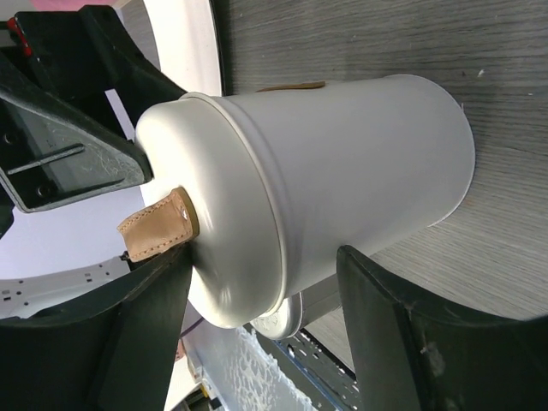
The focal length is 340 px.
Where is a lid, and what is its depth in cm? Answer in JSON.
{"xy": [197, 153], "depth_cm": 12.2}
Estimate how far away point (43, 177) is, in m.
0.18
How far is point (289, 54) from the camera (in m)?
0.29
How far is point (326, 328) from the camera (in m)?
0.37
